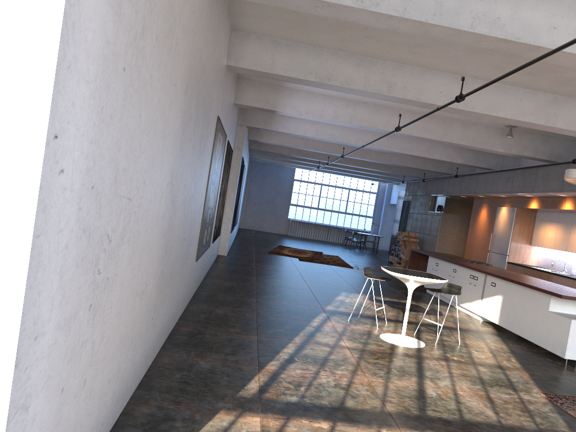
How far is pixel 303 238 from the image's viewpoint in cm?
2549

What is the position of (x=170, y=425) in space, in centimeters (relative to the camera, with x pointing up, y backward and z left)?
(-134, -337, 94)

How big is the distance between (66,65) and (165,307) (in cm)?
351

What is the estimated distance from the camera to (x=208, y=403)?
3.83 metres

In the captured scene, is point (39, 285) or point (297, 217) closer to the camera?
point (39, 285)

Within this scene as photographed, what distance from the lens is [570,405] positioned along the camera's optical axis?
516 centimetres

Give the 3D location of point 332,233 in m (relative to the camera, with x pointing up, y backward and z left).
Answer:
(-0.36, -26.51, -1.25)

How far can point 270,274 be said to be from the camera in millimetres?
11088

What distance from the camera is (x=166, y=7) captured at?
2.93 meters

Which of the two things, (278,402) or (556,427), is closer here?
(278,402)

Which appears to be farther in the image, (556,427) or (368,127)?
(368,127)

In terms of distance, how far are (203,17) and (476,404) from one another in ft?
14.4

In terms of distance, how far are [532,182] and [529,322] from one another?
456 cm

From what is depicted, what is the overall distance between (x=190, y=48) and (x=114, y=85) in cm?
199

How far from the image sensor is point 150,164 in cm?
315

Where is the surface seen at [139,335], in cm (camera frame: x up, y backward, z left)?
(-81, -369, 126)

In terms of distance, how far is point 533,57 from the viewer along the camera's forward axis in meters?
5.05

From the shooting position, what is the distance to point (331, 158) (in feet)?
62.6

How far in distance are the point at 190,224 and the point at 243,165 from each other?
10.1 meters

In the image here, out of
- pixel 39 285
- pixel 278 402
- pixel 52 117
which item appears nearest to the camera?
pixel 52 117

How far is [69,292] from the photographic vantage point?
6.58 feet

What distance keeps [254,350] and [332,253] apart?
1384 centimetres

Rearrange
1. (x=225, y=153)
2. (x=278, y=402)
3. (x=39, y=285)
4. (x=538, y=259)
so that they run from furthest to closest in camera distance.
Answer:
(x=538, y=259) → (x=225, y=153) → (x=278, y=402) → (x=39, y=285)
